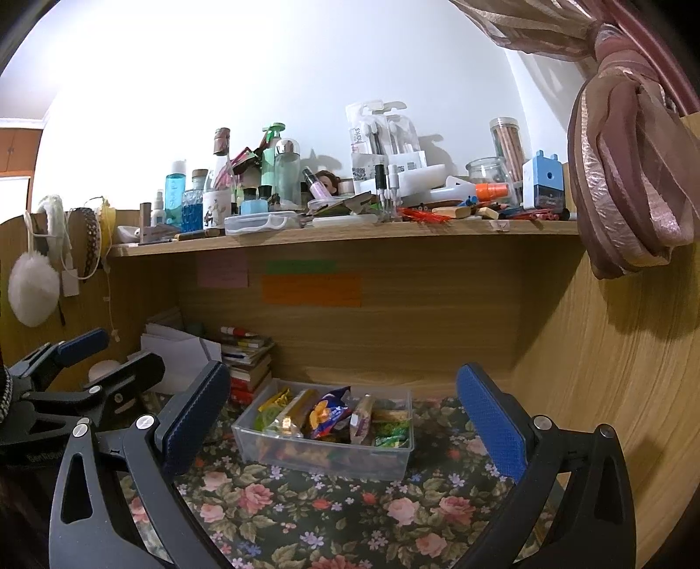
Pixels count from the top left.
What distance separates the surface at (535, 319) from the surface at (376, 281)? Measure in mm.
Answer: 299 mm
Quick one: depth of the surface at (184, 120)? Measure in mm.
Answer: 522 mm
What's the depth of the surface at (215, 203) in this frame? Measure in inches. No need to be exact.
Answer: 13 in
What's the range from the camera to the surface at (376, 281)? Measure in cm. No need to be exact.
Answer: 50 cm
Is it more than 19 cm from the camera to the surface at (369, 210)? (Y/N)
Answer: Y
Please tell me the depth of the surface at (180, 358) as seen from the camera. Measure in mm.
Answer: 454 mm
